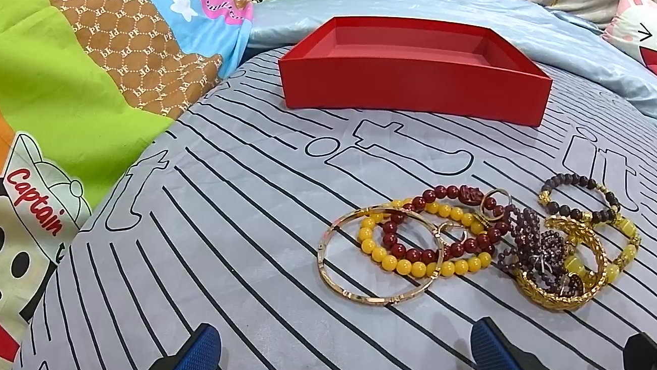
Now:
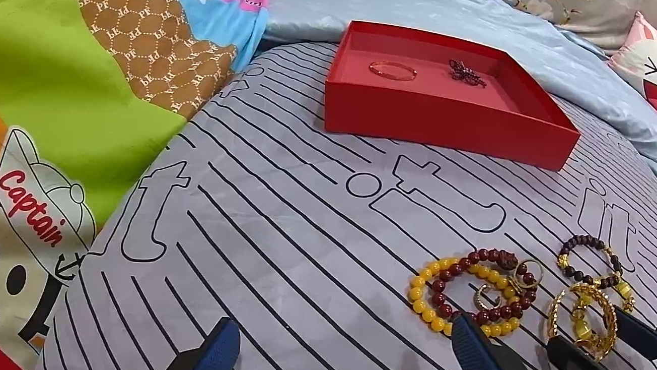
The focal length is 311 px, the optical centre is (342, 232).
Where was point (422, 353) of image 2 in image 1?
[373, 295]
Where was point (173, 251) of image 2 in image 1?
[147, 219]
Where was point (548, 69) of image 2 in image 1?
[531, 39]
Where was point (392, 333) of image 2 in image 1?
[336, 271]
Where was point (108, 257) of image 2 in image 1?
[94, 231]
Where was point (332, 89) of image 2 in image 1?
[289, 65]
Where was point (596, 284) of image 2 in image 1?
[586, 218]
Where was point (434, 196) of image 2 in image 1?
[394, 149]
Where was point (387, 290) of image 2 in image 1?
[335, 232]
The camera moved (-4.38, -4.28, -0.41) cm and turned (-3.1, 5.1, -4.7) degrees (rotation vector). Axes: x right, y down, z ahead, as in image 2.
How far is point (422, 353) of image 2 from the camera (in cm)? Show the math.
In image 1: (373, 295)
Lens distortion: too large to triangulate
Depth by eye ≈ 14.9 cm
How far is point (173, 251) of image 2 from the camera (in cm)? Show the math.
In image 1: (147, 219)
Lens distortion: too large to triangulate
Depth by eye ≈ 17.5 cm
